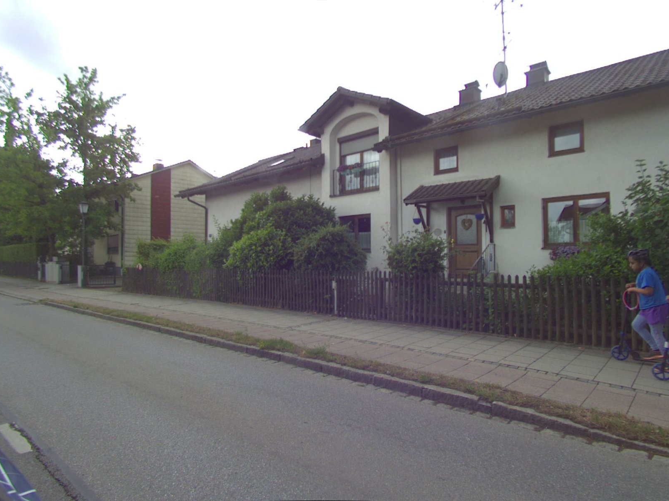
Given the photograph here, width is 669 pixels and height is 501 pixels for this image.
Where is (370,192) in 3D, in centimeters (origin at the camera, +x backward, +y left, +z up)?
(-1387, -119, 188)

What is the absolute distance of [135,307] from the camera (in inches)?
476

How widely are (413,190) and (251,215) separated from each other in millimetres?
5205

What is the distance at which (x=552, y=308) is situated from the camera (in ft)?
22.6

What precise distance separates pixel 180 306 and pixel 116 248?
20043mm

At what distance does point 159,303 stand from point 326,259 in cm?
627

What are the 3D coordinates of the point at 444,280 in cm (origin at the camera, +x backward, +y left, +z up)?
(-773, -203, -54)

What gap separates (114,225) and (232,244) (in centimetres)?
1567

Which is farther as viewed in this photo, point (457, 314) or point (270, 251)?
point (270, 251)

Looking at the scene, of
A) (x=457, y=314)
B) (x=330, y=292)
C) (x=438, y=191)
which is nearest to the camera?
(x=457, y=314)

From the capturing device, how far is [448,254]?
842cm

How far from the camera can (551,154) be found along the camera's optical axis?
10.7 m

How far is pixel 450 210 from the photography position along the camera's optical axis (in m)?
12.6

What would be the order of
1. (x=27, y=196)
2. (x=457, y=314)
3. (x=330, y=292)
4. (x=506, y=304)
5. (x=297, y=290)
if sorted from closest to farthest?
(x=506, y=304)
(x=457, y=314)
(x=330, y=292)
(x=297, y=290)
(x=27, y=196)

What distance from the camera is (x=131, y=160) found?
90.9 feet

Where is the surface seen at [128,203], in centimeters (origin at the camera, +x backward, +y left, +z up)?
(-2848, 1425, 313)

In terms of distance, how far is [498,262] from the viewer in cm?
1147

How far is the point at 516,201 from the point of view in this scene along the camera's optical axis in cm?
1122

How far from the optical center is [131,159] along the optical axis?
2762 cm

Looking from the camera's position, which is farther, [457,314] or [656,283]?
[457,314]

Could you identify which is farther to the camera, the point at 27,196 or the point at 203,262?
the point at 27,196

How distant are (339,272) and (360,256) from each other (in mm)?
736

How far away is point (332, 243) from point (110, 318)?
222 inches
